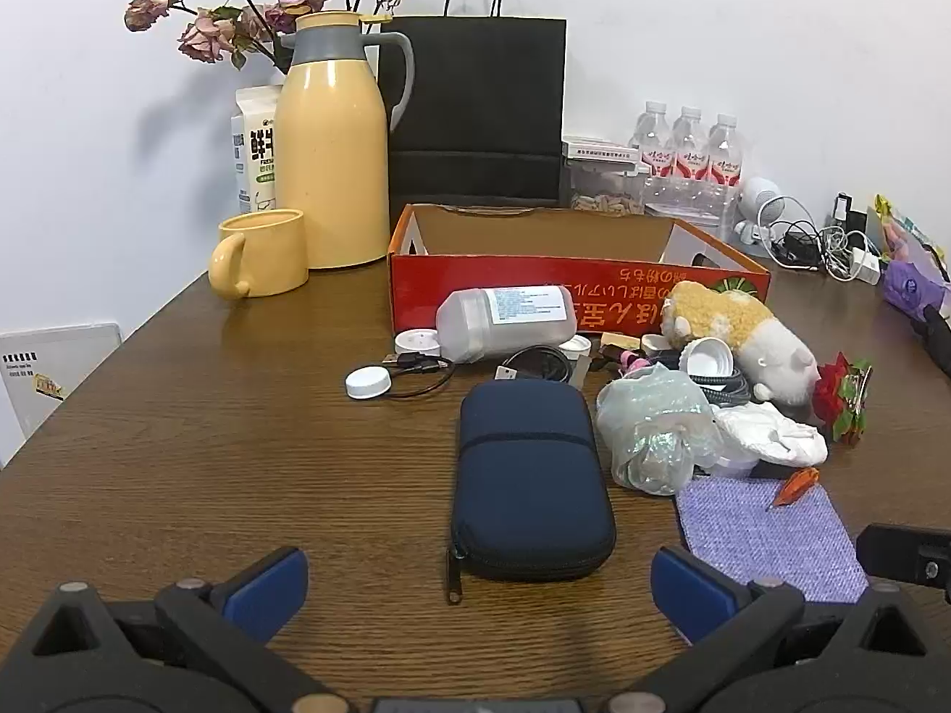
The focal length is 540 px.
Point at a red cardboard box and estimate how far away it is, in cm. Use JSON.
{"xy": [618, 268], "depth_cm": 40.7}
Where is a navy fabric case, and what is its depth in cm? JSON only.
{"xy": [529, 510], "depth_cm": 23.0}
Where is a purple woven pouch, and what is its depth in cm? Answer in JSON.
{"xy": [799, 543], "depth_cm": 23.7}
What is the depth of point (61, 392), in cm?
93.8
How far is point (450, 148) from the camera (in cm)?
67.4
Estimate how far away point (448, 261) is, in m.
0.397
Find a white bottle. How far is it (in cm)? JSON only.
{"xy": [691, 144], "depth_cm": 74.3}
